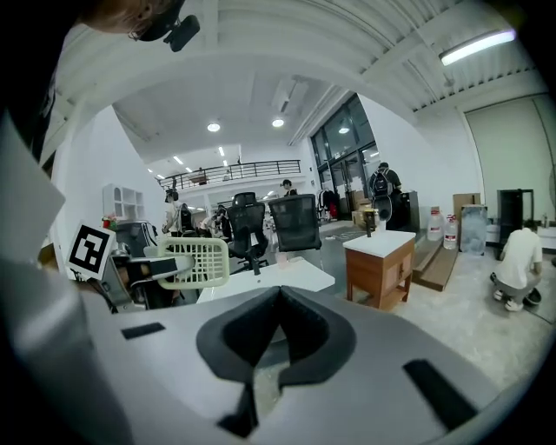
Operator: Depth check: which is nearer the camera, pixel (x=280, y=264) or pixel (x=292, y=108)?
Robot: Pixel (x=280, y=264).
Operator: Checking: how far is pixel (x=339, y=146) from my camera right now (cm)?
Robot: ~472 cm.
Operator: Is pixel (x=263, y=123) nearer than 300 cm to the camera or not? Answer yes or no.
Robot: No.
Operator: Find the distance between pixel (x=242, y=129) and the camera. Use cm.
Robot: ~567 cm.
